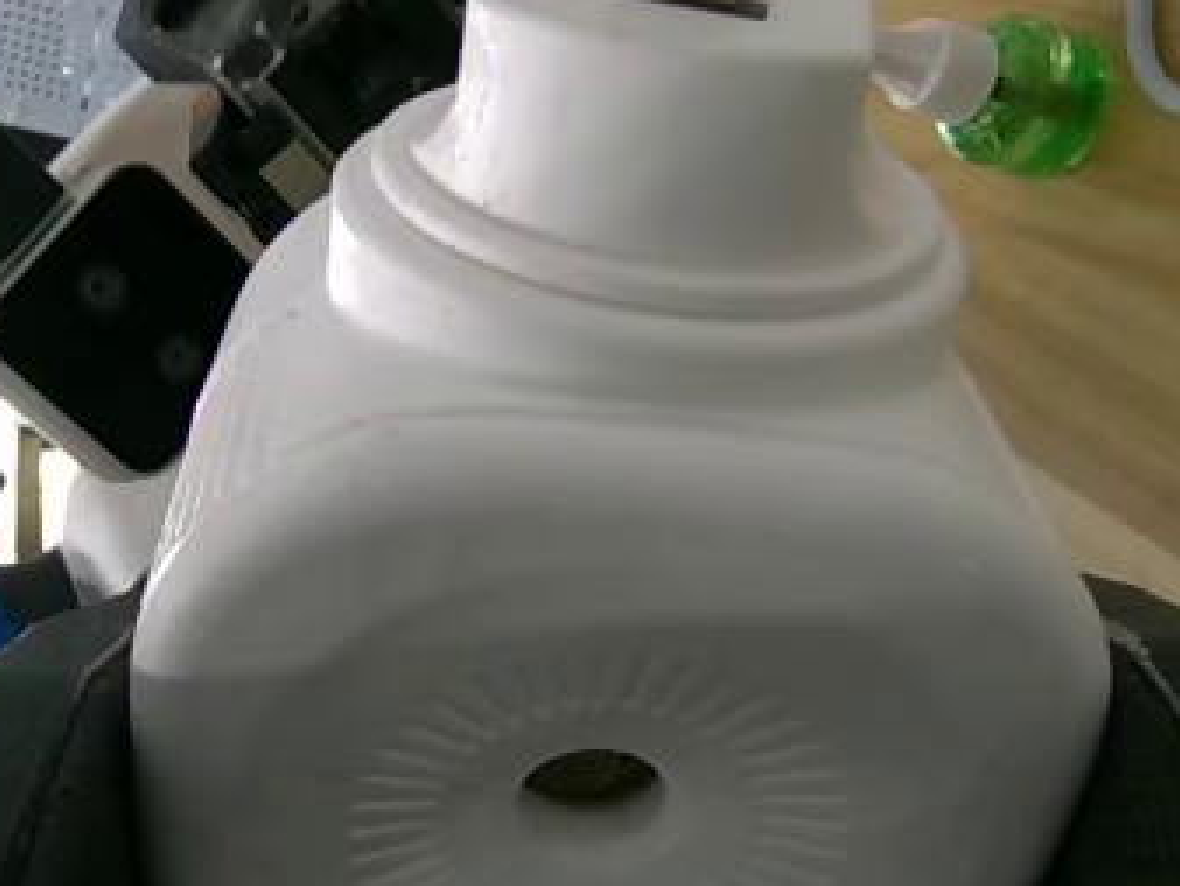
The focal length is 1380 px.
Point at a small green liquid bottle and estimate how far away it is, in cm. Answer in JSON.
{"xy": [1041, 120], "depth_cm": 39.6}
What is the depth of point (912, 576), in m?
0.070
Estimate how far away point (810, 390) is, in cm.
7.2
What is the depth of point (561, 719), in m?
0.077
